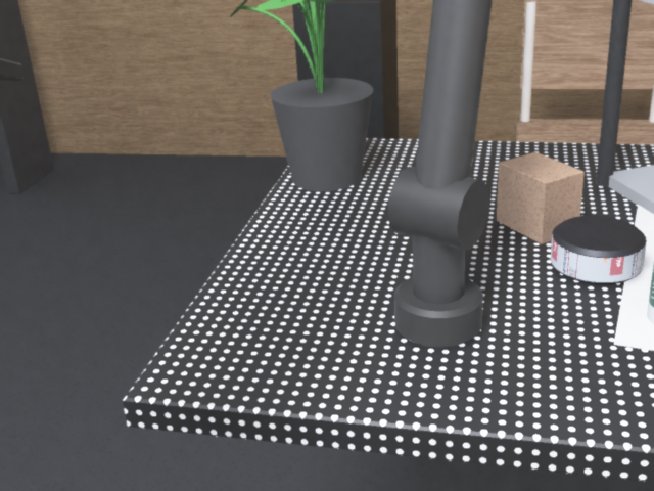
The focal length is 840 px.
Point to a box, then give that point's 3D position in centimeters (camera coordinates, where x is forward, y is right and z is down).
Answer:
(538, 194), at (83.2, 21.0, -5.0)

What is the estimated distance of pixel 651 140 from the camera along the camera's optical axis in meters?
2.38

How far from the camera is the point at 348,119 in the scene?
955 millimetres

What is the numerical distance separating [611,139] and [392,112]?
4.844 feet

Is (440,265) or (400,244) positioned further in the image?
(400,244)

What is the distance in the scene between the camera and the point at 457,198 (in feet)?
2.08

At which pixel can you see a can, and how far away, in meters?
(598,250), 0.754 meters

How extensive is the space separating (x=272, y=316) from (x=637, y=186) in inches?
17.83

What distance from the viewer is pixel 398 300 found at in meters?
0.70

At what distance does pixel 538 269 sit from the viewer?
2.631 ft

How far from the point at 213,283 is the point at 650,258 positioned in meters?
0.42

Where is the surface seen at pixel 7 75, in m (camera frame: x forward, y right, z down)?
(0.299, -0.114, -0.061)

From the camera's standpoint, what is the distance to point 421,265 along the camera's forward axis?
2.227 ft

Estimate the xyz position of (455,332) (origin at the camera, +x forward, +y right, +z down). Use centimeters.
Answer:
(68.2, 10.5, 7.1)

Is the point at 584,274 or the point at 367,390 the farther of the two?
the point at 584,274

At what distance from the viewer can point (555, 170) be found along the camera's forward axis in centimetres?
84.5

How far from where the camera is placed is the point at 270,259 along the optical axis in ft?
2.79

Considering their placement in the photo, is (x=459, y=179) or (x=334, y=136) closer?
(x=459, y=179)

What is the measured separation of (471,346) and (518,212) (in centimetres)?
22.5
